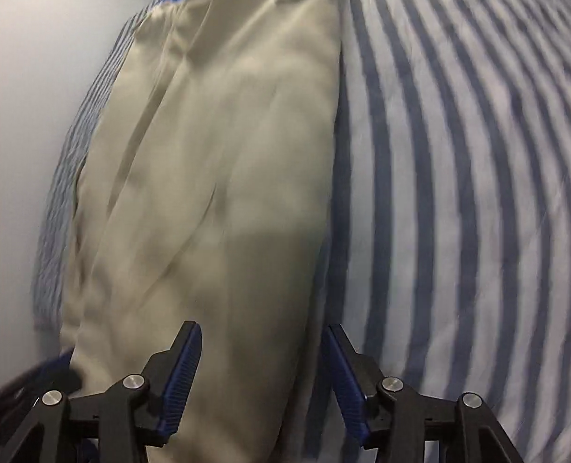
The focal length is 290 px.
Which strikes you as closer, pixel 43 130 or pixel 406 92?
pixel 406 92

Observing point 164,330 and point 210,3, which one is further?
point 210,3

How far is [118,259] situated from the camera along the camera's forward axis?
0.171m

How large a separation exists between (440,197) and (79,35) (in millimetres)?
742

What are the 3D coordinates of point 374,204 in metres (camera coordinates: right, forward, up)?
(0.043, 0.132, 0.013)

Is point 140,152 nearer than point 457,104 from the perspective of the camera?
No

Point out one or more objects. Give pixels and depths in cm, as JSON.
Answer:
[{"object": "blue-and-white striped bed cover", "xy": [465, 162], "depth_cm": 11.3}, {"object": "long beige panel", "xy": [217, 171], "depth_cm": 15.3}]

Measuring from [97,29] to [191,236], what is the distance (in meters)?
0.677

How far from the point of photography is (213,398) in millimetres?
122

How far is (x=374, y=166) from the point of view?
0.135 metres

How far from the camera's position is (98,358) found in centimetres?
16.3

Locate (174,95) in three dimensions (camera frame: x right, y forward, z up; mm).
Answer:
(-83, 190, 107)

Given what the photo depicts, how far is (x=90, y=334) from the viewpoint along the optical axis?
171mm

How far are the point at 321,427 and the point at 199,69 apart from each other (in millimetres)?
253

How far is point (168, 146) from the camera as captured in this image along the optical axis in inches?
7.00

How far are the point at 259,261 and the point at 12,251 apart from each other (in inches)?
19.09

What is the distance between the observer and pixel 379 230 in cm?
12.8

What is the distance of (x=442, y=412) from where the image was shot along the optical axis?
0.211 ft
